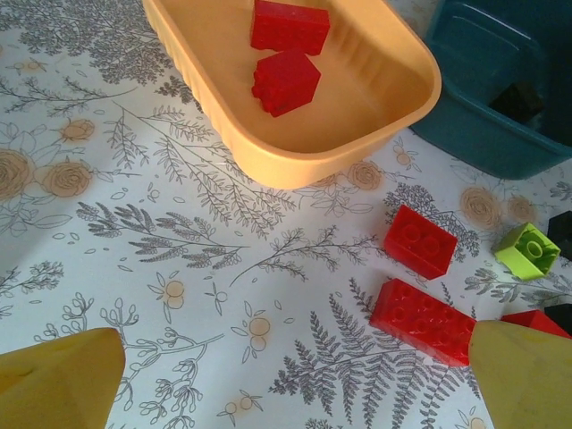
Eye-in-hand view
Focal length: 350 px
Operator: In a vertically flipped version of this photo, is the black brick @ [518, 100] on the left or right?
A) right
B) left
Robot: A) right
Operator: Spin the picture a full turn in its own plane. Which side of the black brick @ [518, 100] is the shorter red brick @ [420, 241] on then, left or right?
A) right
B) left
Robot: B) left
Operator: On a centred gripper, which side is a bumper pad against the long red brick @ [422, 320] least needed, right or left?
A) left
B) right
Robot: A) left
